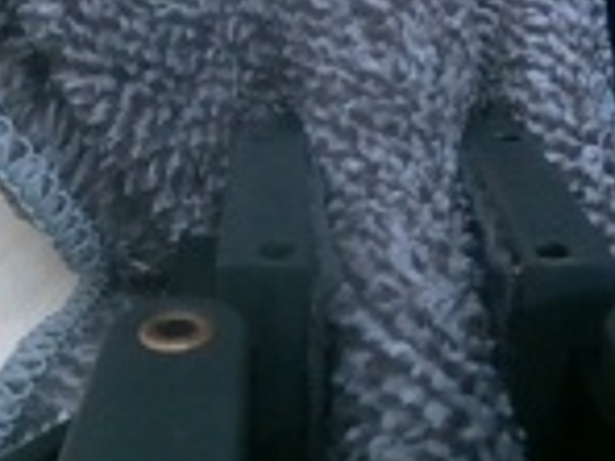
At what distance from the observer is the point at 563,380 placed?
72 millimetres

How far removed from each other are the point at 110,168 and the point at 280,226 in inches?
0.88

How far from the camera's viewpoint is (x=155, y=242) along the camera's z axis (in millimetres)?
87

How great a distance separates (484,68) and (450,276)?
0.027 m

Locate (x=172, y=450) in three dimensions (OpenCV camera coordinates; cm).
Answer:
(-0.8, 1.3, 5.6)

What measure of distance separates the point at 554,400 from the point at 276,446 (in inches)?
0.87

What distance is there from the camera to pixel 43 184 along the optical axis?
0.089 m

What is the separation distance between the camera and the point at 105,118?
3.27 inches

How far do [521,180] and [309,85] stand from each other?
0.021 metres

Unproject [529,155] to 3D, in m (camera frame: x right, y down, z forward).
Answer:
(0.021, -0.007, 0.085)

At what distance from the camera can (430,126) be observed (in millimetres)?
83

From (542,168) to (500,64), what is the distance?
0.57 inches

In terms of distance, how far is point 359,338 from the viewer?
72 mm

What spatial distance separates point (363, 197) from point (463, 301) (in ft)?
0.040

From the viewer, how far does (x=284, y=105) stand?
3.28 inches

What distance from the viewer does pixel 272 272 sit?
68 mm

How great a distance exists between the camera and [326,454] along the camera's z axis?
7.1cm

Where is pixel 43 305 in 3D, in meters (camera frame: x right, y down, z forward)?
(-0.035, 0.010, 0.119)
